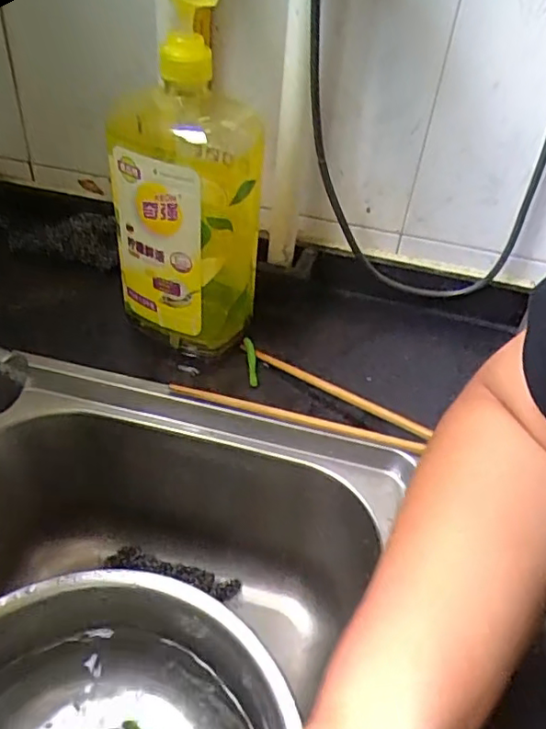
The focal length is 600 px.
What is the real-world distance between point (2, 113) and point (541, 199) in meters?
0.534

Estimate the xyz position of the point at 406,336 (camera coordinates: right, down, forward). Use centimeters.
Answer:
(13.4, -2.9, 59.7)

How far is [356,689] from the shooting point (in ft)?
0.691

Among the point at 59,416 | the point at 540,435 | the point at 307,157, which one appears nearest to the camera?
the point at 540,435

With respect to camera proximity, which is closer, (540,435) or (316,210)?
(540,435)

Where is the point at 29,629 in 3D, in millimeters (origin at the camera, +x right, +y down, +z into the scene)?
(-189, 205, 466)

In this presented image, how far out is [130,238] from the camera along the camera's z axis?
481mm

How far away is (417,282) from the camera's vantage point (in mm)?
601

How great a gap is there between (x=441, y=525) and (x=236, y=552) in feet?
1.048

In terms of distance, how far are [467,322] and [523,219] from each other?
4.39 inches

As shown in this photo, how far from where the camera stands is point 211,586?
1.775 feet

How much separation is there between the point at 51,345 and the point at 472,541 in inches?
19.11

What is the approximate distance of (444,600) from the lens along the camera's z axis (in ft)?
0.773

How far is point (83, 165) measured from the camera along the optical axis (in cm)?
63.1

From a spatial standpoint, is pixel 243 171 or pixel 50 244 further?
pixel 50 244

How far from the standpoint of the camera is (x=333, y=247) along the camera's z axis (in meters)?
0.606

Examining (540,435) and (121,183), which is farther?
(121,183)

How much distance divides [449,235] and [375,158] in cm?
10.5

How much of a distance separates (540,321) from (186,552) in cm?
38.3

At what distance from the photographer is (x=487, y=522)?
26.7 centimetres

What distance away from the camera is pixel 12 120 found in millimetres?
615

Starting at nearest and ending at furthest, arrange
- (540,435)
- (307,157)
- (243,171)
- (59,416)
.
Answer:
(540,435) → (243,171) → (59,416) → (307,157)

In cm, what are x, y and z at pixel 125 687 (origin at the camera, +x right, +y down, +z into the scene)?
(-11.5, 25.1, 46.7)
